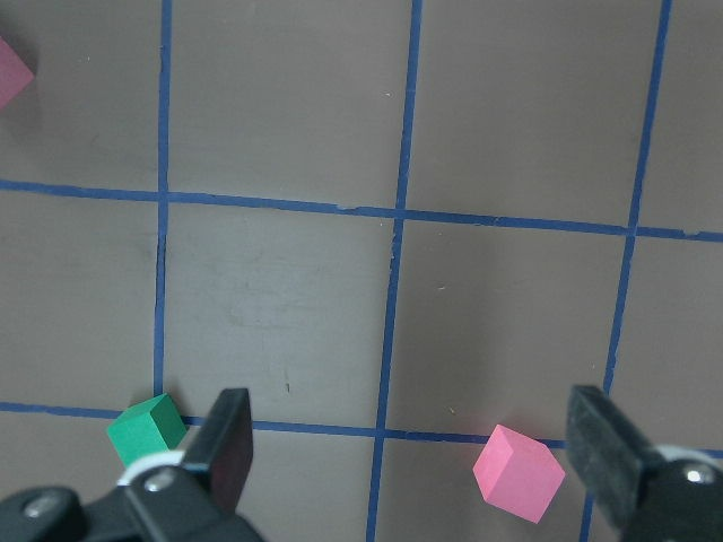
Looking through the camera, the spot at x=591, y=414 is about 13 cm away.
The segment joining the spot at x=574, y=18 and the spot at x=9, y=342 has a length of 66 cm.
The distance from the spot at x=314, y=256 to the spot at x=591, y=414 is 43 cm.
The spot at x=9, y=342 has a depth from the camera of 55 cm.
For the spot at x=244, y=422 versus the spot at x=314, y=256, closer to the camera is the spot at x=244, y=422.
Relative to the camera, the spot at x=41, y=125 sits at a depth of 52 cm.
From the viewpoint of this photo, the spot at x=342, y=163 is 53 cm away.
